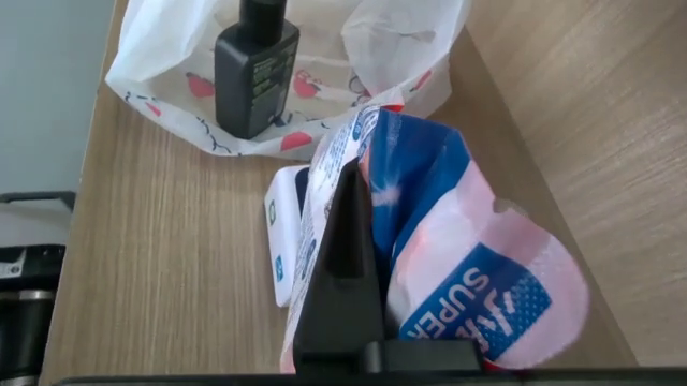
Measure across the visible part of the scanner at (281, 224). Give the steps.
True span: about 9.0 cm
Edge pixels: (274, 290), (288, 167)
Span in pixels = sqrt((288 - 274)^2 + (290 - 167)^2) = 124 px
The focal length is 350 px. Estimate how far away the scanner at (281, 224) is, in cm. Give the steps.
Depth = focal length * true span / span in pixels = 350 * 9.0 / 124 = 25.4 cm
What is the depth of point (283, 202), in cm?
24.7
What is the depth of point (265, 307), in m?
0.256
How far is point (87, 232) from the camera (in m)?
0.247
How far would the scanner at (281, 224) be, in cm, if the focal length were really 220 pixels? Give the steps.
Depth = focal length * true span / span in pixels = 220 * 9.0 / 124 = 16.0 cm
